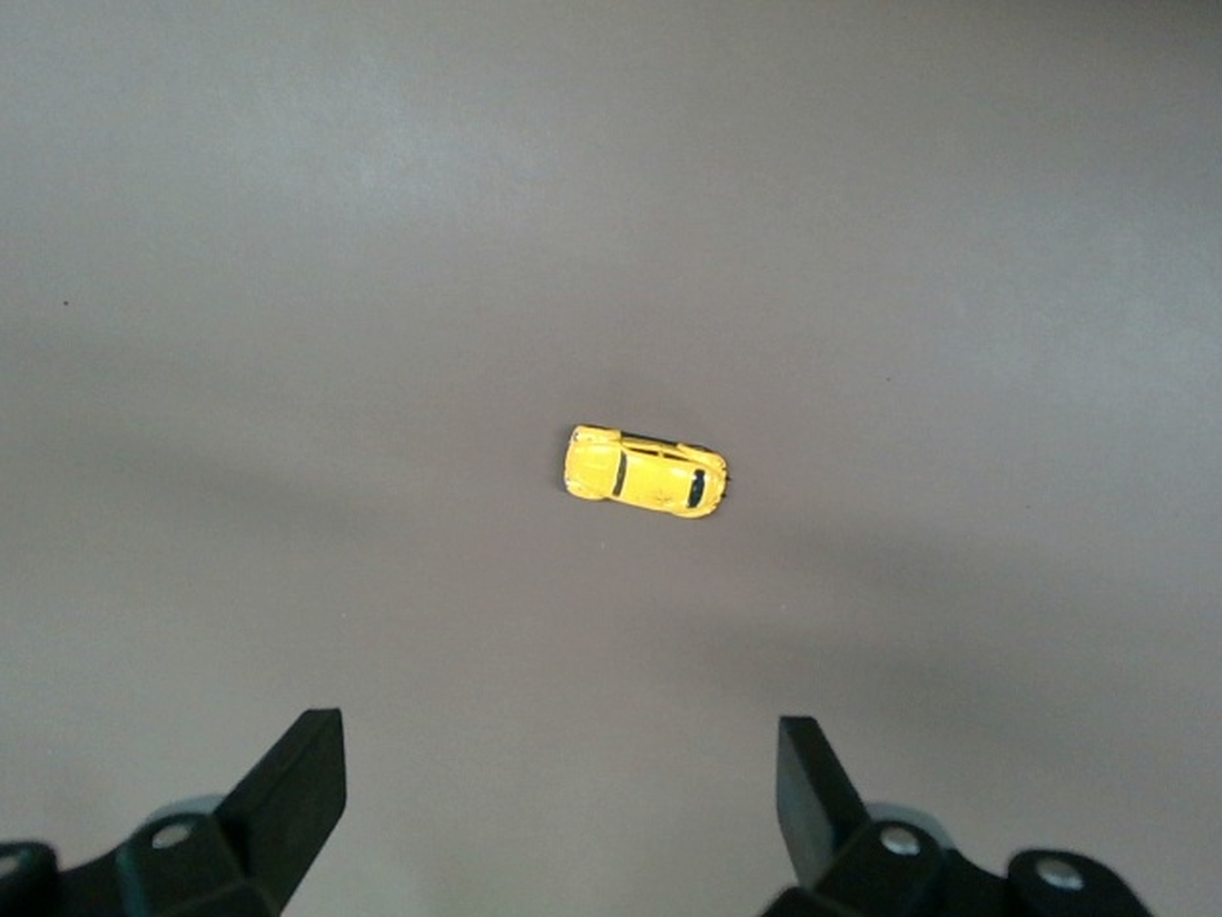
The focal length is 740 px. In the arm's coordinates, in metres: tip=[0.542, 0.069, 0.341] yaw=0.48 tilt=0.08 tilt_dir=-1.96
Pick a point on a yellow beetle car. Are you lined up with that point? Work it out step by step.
Yellow beetle car: pixel (646, 472)
Spot straight below the gripper: (623, 474)
Offset right in the image ≈ 0.014 m
Offset up in the image ≈ 0.002 m
Image right, in the arm's axes = (cos(yaw), sin(yaw)) = (cos(0.48), sin(0.48)) = (0.887, 0.462)
Image up, in the arm's axes = (-sin(yaw), cos(yaw)) = (-0.462, 0.887)
Move = offset right · image right + offset up · image up = 0.014 · (0.887, 0.462) + 0.002 · (-0.462, 0.887) = (0.011, 0.008) m
New position = tip + move = (0.542, 0.069) + (0.011, 0.008) = (0.553, 0.077) m
Distance to move = √(0.011² + 0.008²) = 0.014 m
Lined up (within 0.02 m)? 0.014 < 0.02, so yes
